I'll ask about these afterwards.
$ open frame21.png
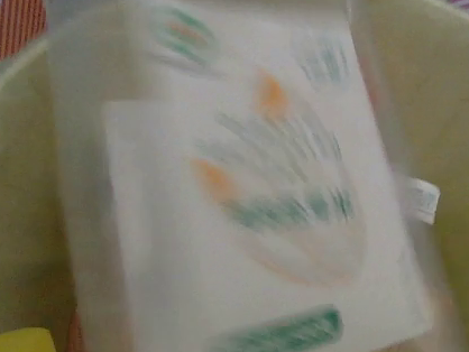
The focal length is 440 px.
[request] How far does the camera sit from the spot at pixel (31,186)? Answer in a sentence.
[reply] I'd estimate 16 cm.
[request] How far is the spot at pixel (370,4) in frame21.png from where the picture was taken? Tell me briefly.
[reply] Estimated at 18 cm.
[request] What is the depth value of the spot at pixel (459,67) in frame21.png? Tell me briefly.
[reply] Approximately 19 cm.
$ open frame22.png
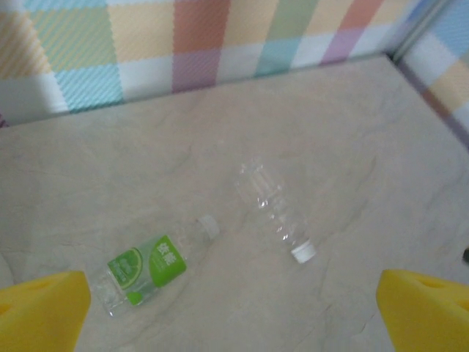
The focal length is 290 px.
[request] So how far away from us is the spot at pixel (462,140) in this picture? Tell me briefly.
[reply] Depth: 68 cm.
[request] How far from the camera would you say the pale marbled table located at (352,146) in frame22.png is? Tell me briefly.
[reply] 55 cm, roughly.
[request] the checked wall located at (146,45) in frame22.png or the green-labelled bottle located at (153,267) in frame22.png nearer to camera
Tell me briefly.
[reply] Looks like the green-labelled bottle.
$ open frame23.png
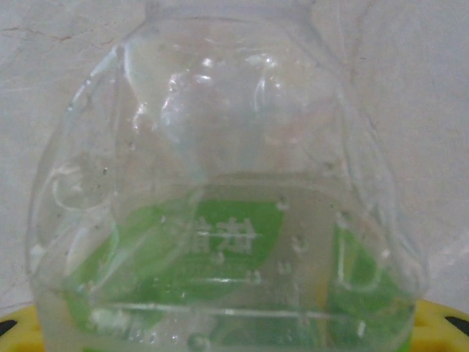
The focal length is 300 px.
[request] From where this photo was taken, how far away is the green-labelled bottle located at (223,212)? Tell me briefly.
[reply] Roughly 9 cm from the viewpoint.
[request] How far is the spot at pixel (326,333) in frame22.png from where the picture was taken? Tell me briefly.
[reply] 38 cm, roughly.
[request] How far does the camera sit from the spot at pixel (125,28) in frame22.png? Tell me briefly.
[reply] 39 cm or so.
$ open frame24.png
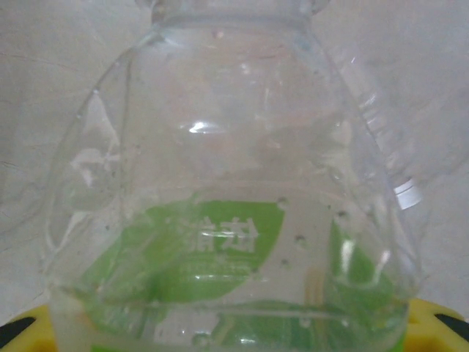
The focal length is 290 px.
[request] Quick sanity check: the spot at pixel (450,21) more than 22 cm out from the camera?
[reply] yes
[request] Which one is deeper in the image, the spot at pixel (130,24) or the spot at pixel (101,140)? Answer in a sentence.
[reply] The spot at pixel (130,24) is further away.
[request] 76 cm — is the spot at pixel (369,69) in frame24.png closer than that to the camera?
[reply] yes
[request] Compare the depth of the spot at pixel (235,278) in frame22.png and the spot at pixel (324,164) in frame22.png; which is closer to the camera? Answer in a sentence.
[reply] The spot at pixel (235,278) in frame22.png is closer to the camera.
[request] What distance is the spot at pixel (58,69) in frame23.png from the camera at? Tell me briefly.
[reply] Approximately 10 cm.
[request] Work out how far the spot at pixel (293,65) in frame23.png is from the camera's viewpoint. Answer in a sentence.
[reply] That's 9 cm.
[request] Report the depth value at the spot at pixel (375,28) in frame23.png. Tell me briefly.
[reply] 9 cm, roughly.
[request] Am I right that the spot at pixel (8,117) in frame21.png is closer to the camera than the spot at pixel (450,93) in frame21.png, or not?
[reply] yes
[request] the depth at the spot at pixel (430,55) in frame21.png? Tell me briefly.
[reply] Estimated at 19 cm.
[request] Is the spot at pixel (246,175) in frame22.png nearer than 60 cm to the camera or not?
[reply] yes
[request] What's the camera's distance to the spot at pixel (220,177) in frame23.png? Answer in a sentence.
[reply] It's 10 cm away.
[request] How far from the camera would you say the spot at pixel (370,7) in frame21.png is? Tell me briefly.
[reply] 19 cm, roughly.
